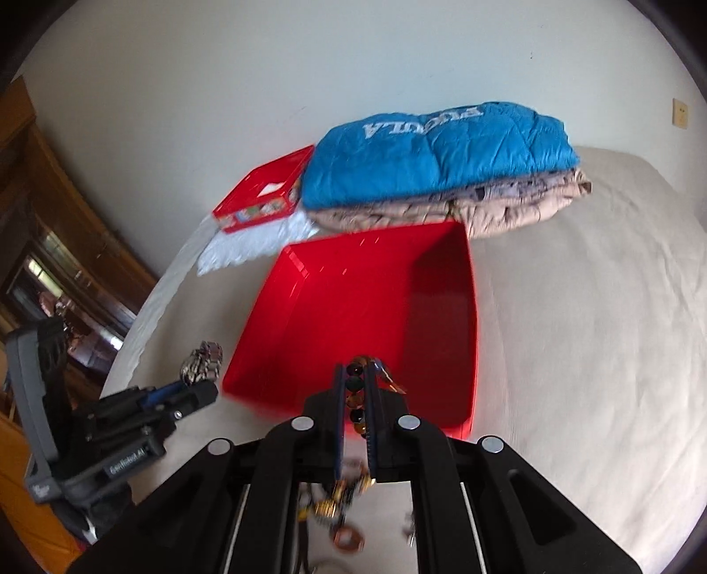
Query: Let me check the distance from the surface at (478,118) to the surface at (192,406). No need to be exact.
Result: 51 cm.
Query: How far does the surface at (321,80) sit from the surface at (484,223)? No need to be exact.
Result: 51 cm.
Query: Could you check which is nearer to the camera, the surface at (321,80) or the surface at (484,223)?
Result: The surface at (484,223).
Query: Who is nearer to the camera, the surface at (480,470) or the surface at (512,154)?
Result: The surface at (480,470).
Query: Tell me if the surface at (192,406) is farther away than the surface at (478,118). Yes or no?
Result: No.
